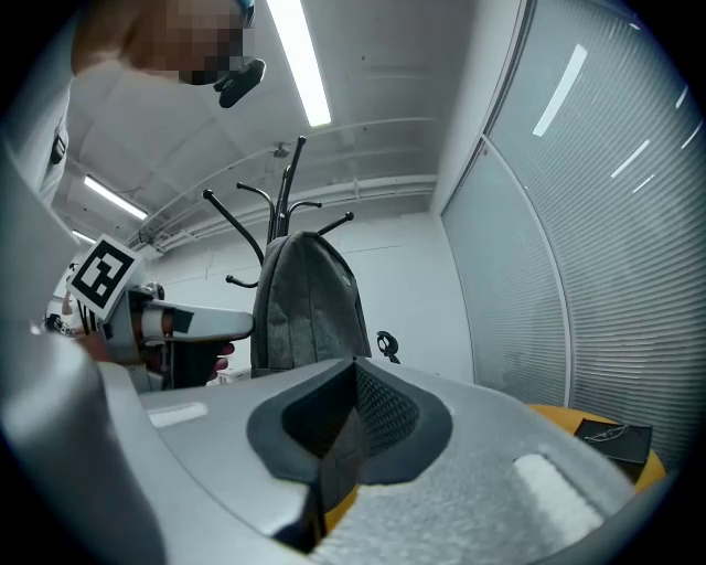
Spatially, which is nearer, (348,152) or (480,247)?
(480,247)

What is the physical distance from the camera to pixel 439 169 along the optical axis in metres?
1.454

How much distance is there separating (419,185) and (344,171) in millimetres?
998

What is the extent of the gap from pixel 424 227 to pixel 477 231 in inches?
31.67

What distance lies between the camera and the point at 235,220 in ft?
0.992

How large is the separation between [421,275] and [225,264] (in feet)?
9.063

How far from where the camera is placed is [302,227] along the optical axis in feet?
7.254

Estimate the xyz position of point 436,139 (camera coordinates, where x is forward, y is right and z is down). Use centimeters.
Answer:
(132.0, 85.3, -146.9)

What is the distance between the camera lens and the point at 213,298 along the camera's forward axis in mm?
2071

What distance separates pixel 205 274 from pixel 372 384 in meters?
3.251

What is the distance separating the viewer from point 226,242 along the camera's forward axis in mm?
2310

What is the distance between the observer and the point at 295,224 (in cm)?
224.4

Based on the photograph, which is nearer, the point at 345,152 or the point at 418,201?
the point at 345,152

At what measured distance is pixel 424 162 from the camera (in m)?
1.728

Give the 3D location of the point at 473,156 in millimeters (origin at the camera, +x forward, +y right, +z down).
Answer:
(916, 897, -937)

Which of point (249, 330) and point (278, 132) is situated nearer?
point (249, 330)

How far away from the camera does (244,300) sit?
77.84 inches
